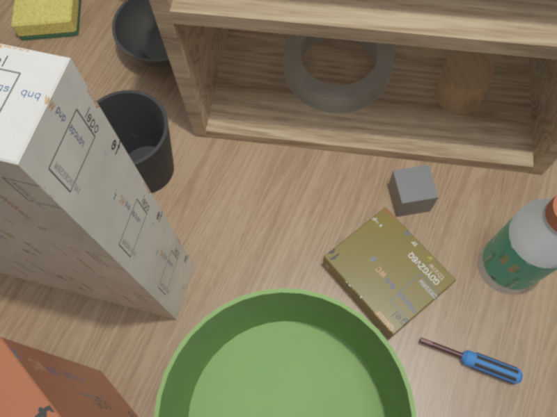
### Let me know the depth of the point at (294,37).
54.6 centimetres

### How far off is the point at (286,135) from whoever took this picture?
53.1 centimetres

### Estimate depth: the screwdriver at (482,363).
44.3 centimetres

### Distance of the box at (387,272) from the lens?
46.1 centimetres

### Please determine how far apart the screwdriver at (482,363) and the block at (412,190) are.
15.3 centimetres

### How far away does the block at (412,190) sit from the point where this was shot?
48.2 centimetres

